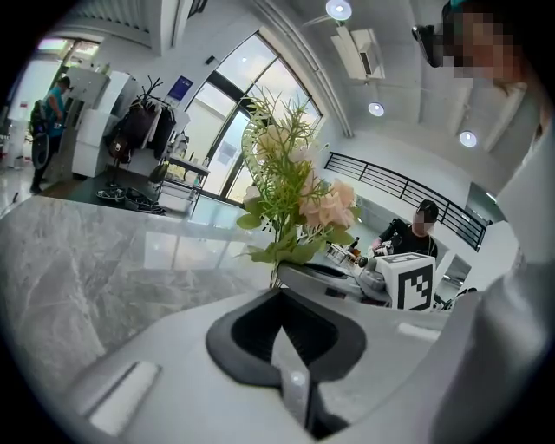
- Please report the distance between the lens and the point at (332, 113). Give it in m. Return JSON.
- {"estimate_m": 3.76}
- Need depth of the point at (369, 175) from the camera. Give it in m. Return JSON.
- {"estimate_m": 3.75}
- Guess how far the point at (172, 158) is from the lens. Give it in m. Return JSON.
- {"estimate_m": 1.49}
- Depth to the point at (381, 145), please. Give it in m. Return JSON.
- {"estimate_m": 3.54}
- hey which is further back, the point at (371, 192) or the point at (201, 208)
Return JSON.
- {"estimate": "point at (371, 192)"}
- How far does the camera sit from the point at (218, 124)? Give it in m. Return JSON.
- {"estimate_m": 2.41}
